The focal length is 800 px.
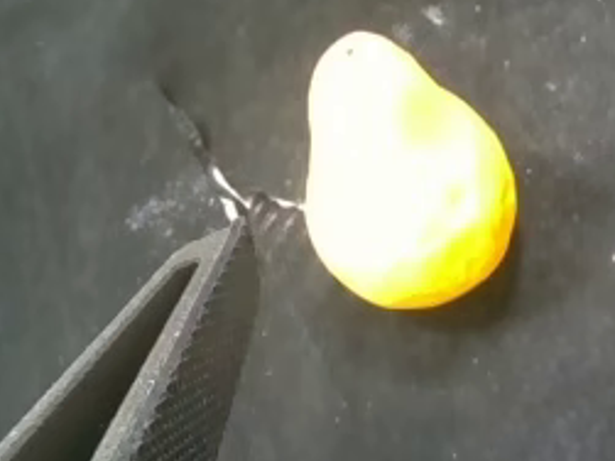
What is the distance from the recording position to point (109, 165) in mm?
389

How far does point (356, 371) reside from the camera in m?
0.274

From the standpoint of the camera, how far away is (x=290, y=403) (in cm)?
28.0

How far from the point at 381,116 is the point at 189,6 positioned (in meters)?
0.223

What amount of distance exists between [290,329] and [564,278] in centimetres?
10.1

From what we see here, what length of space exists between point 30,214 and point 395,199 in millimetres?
217

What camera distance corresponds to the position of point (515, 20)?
1.069ft

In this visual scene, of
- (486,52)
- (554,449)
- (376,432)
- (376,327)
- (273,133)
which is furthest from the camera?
(273,133)

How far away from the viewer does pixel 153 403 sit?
0.318 ft

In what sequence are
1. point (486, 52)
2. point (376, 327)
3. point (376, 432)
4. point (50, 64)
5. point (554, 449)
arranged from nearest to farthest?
point (554, 449) → point (376, 432) → point (376, 327) → point (486, 52) → point (50, 64)

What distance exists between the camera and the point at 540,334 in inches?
9.79

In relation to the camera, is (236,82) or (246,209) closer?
(246,209)

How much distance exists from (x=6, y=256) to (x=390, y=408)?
8.18 inches

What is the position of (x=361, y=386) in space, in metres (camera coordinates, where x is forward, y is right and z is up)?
(0.270, 0.019, -0.053)

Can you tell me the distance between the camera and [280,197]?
333 millimetres

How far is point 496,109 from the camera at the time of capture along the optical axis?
0.307 m

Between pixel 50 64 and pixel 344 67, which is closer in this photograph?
pixel 344 67

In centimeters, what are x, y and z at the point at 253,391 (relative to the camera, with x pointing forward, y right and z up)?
(29.0, -1.8, -5.7)

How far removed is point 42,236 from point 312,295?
0.144 meters

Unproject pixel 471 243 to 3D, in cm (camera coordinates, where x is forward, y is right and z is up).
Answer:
(24.0, 5.0, -0.4)

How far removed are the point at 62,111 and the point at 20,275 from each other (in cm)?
9.2

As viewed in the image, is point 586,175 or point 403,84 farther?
point 586,175

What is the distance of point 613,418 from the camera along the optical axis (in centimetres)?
22.3
